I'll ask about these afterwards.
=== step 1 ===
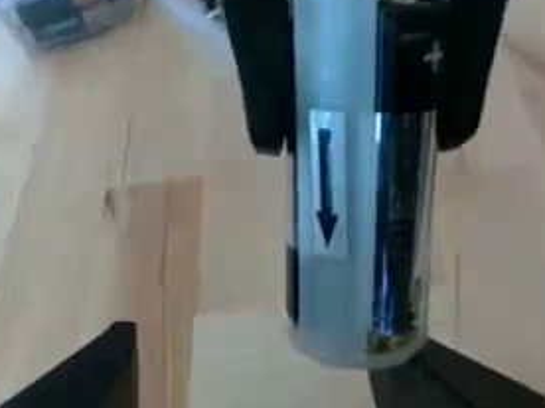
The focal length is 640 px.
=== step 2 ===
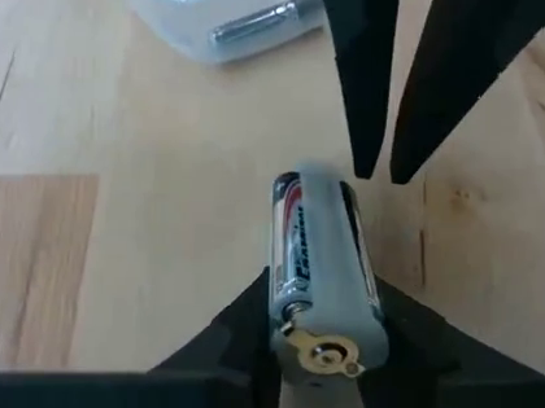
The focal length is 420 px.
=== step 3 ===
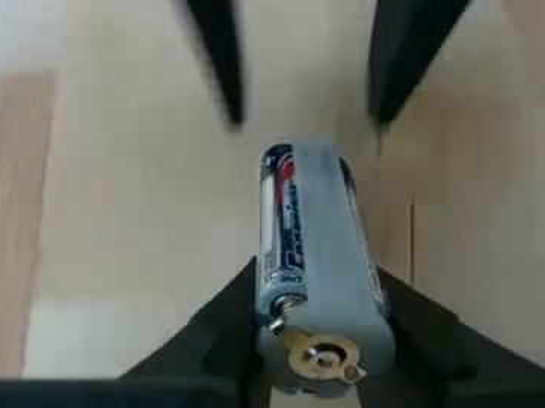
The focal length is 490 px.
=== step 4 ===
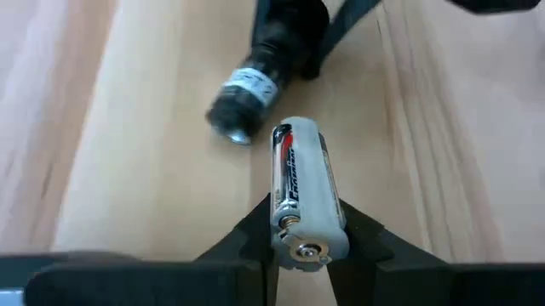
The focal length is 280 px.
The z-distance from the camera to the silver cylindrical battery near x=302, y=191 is 2.9 in.
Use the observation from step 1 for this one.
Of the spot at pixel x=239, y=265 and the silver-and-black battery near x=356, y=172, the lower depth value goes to the silver-and-black battery near x=356, y=172.
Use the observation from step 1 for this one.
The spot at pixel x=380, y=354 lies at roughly 3.2 in from the camera.
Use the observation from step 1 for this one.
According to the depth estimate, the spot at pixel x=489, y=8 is 3.3 in from the camera.
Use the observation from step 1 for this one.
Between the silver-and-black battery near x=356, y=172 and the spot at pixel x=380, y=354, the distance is 0.9 in.
